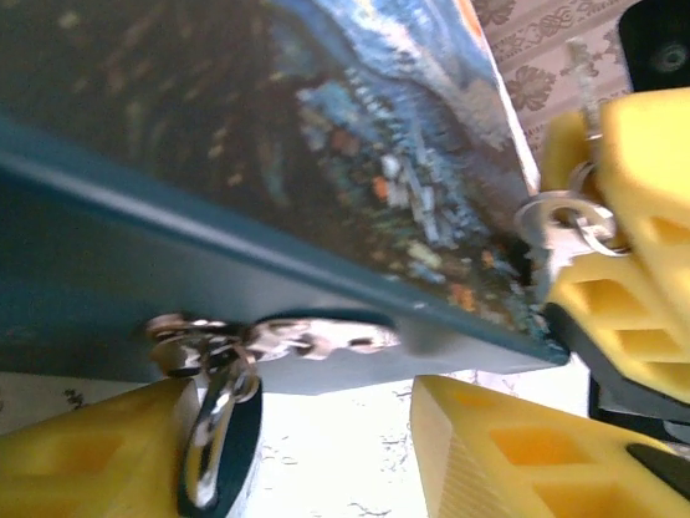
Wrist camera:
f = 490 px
If a card slides sideways across the lens and the half-hidden key at column 561, row 248 is still visible after the shiny metal hasp at column 303, row 338 is hidden, which side did the card come from, right or left? Left
Is the half-hidden key at column 561, row 248's center x pixel coordinate less than the shiny metal hasp at column 303, row 338's? No
